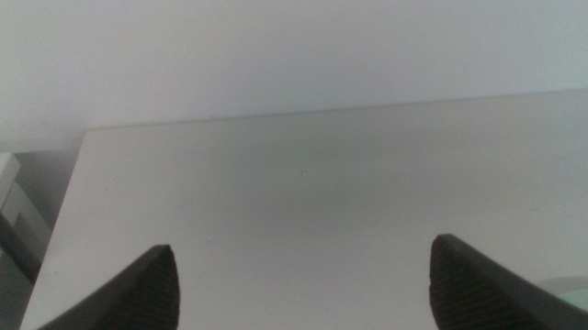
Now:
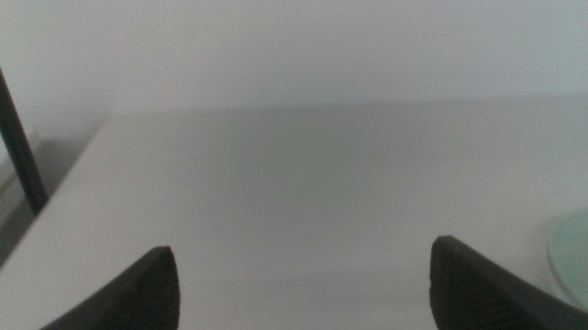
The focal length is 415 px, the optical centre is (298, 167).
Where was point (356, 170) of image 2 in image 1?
[345, 224]
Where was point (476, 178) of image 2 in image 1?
[462, 235]
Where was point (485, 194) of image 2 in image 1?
hidden
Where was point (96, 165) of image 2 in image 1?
[85, 216]
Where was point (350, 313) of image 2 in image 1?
out of view
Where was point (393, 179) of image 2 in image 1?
[382, 236]
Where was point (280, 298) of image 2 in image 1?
out of view
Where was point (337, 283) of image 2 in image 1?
out of view
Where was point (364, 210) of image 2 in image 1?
[352, 282]
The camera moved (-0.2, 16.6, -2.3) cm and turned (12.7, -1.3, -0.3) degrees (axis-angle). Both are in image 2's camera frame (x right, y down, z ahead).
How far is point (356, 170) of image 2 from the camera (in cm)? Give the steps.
Match in image 1: (345, 224)
Lens distortion: small
With the camera's turn undone = (345, 224) rotated by (-12.7, 1.3, 0.3) degrees = (357, 323)
Parallax in y = 323 - 170 = 153 px
Pixels from centre = 323 - 167 = 156 px
Depth = (focal length × move down - pixels from centre × move ahead) / parallax = (415 × 16.6 - 156 × (-2.3)) / 153 = (6889 - (-358.8)) / 153 = 7247.8 / 153 = 47.4 cm
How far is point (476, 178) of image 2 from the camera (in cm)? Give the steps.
Match in image 1: (462, 235)
Lens distortion: small
With the camera's turn undone = (462, 235) rotated by (-12.7, 1.3, 0.3) degrees = (483, 337)
Parallax in y = 337 - 178 = 159 px
Pixels from centre = 337 - 167 = 170 px
Depth = (focal length × move down - pixels from centre × move ahead) / parallax = (415 × 16.6 - 170 × (-2.3)) / 159 = (6889 - (-391)) / 159 = 7280 / 159 = 45.8 cm
